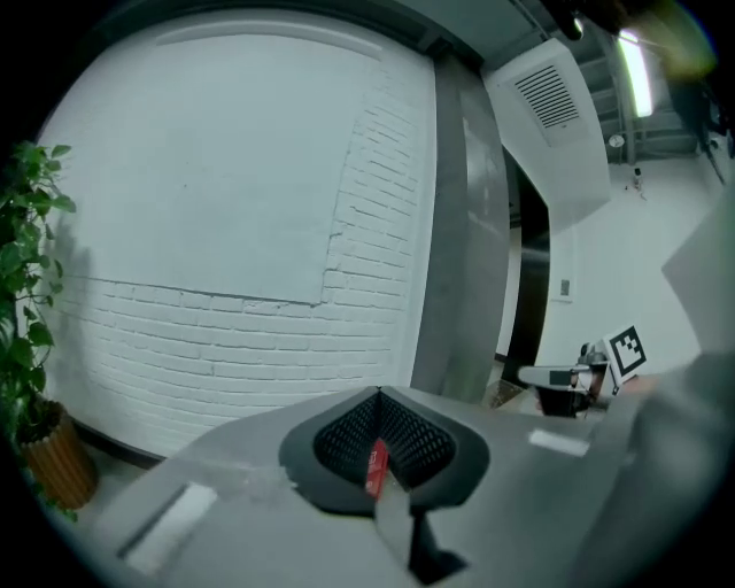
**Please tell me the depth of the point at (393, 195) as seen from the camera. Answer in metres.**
0.707 m

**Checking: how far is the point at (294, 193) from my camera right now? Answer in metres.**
0.543 m

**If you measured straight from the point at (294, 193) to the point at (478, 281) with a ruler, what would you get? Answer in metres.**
0.792 m

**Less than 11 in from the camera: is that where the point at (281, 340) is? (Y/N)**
N

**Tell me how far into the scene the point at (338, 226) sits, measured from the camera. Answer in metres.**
0.625 m

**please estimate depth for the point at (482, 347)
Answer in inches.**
28.0 in

